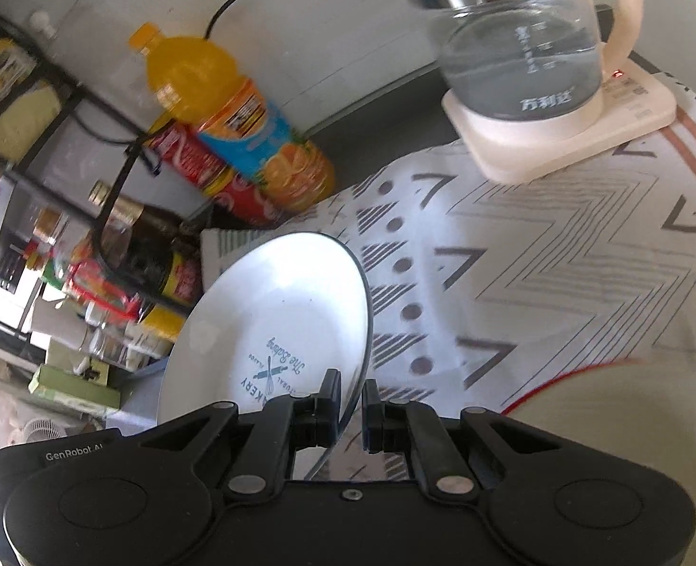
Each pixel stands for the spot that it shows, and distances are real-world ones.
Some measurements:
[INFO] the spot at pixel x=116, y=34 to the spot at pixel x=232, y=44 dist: 14 centimetres.
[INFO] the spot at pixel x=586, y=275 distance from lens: 21 centimetres.
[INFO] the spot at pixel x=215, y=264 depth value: 39 centimetres.
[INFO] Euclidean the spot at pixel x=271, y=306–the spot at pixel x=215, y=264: 20 centimetres.
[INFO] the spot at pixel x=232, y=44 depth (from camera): 31 centimetres.
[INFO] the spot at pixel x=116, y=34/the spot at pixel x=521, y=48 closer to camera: The spot at pixel x=521, y=48.
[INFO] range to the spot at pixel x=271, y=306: 21 centimetres.
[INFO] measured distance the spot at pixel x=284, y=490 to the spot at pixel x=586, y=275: 25 centimetres.
